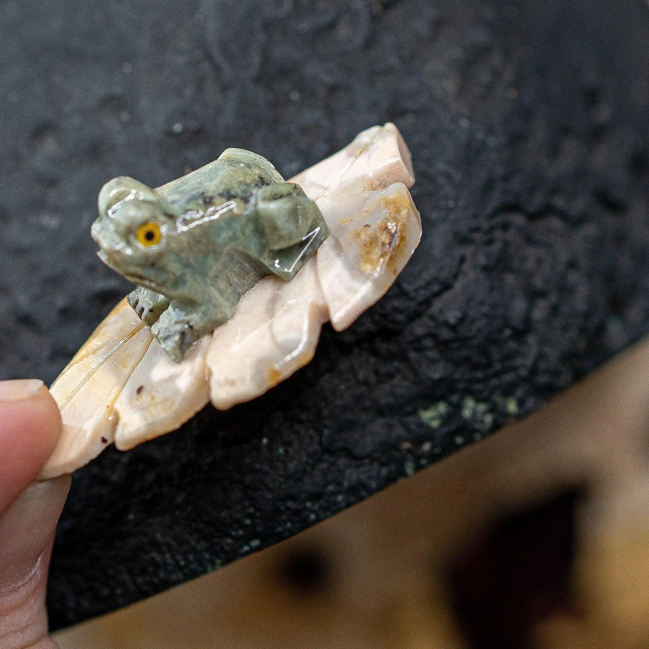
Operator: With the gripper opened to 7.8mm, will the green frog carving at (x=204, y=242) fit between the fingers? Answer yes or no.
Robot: No
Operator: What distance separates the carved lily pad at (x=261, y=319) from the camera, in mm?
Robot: Approx. 125mm
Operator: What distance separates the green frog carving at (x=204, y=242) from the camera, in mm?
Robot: Approx. 124mm
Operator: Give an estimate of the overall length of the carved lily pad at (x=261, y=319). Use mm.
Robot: Approx. 61mm
